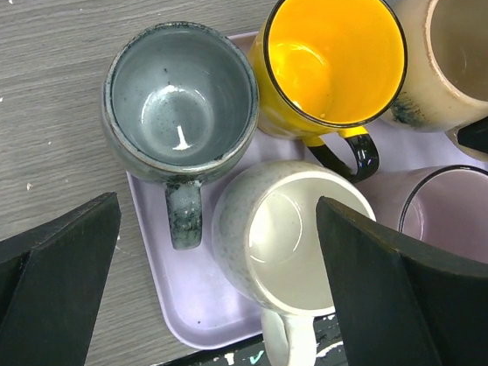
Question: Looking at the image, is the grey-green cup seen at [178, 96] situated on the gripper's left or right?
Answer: Left

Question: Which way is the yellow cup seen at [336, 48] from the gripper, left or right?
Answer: Right

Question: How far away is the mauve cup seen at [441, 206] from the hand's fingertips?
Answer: Roughly 20.3 centimeters

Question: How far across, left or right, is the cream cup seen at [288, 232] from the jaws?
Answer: Right 5.1 centimeters

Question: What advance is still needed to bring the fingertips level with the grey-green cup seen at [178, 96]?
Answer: Roughly 11.5 centimeters

